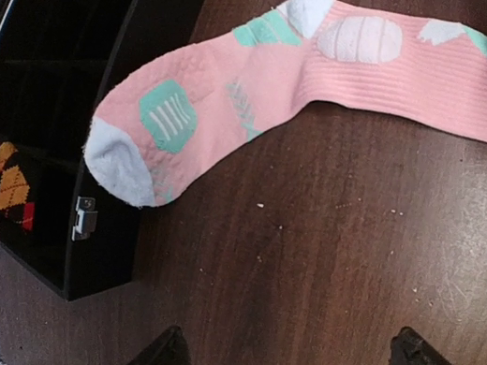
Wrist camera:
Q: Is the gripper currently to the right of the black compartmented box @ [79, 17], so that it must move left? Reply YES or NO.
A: YES
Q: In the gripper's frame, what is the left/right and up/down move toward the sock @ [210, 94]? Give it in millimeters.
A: 60 mm left; 54 mm up
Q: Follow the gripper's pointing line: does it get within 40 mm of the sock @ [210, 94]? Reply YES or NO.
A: NO
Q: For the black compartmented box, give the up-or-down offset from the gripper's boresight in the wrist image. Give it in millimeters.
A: 138 mm up
